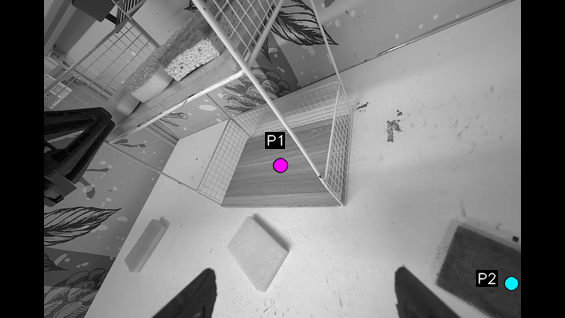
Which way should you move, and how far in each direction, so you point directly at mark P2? right by 195 mm; down by 84 mm
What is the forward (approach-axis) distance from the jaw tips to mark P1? 314 mm
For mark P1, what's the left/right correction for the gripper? left by 48 mm
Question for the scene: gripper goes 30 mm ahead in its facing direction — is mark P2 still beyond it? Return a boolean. true
